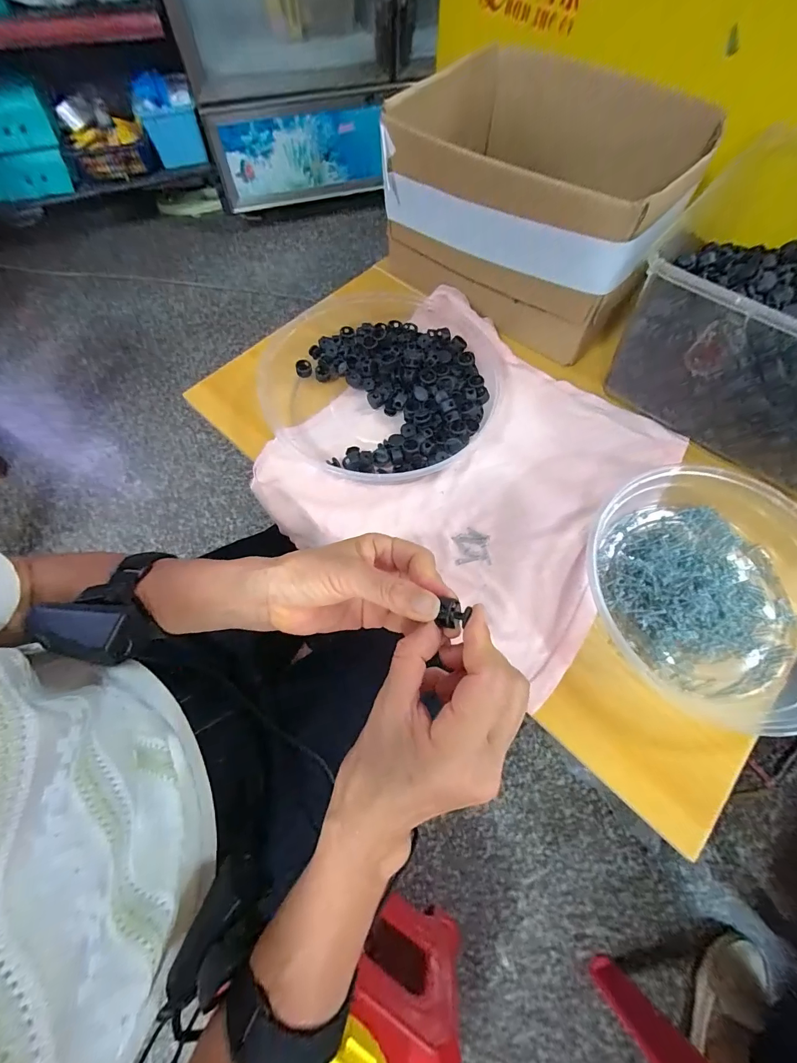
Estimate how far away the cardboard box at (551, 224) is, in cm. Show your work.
Endpoints: (382, 105), (656, 241)
Real size ≈ 34.4 cm
Size in pixels = √((656 − 382)² + (241 − 105)²) = 306 px
Focal length ≈ 390 px
Distance from the camera = focal length × real size / size in pixels = 390 × 34.4 / 306 = 43.8 cm
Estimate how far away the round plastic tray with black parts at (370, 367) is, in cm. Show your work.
Endpoints: (257, 388), (500, 388)
Real size ≈ 25.5 cm
Size in pixels = 500 − 257 = 243 px
Distance from the camera = focal length × real size / size in pixels = 390 × 25.5 / 243 = 40.9 cm
